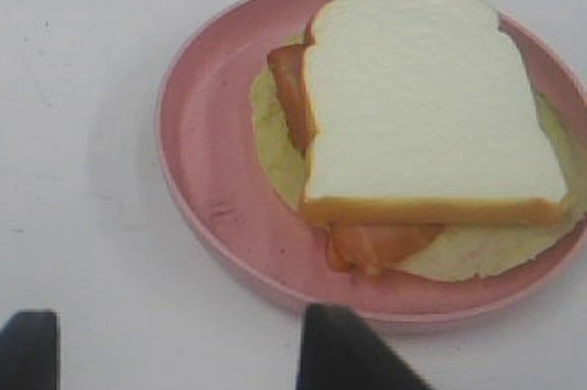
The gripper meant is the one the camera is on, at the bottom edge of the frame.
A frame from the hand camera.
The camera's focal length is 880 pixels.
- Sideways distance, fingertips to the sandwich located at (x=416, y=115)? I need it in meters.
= 0.11 right
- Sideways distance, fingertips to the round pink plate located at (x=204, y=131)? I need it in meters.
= 0.02 right
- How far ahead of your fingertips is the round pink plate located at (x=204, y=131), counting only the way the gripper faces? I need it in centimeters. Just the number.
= 32
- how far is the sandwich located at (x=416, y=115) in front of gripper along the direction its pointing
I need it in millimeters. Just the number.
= 270
